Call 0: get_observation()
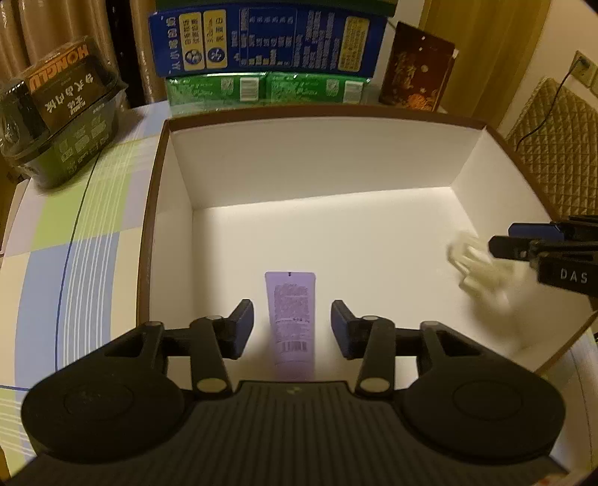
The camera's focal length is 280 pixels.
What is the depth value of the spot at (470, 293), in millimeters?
That's 258 mm.
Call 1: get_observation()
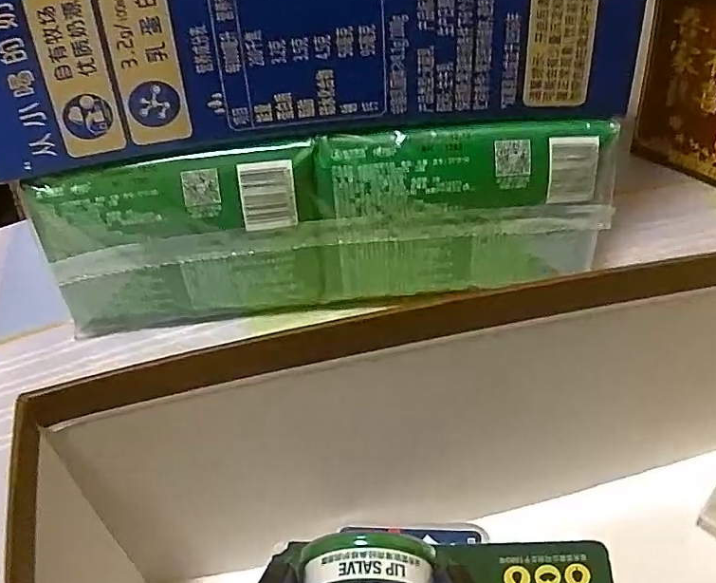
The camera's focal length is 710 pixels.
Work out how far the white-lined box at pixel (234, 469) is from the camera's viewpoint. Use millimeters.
It's 206 mm away.
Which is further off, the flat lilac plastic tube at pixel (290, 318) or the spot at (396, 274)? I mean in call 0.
It's the spot at (396, 274).
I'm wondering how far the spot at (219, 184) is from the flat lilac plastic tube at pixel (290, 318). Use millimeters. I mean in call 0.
Close to 145 mm.
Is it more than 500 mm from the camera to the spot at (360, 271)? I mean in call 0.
No
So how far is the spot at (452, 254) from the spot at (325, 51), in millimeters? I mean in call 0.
Roughly 279 mm.
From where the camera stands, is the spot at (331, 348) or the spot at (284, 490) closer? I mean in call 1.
That's the spot at (331, 348).
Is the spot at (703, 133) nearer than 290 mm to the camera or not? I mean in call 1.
No
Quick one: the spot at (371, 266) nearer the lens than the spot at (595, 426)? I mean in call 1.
No
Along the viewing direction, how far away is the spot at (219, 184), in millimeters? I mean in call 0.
The depth is 267 mm.
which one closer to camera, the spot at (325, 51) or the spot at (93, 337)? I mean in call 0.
That would be the spot at (93, 337).
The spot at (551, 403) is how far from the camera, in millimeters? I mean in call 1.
It's 220 mm away.
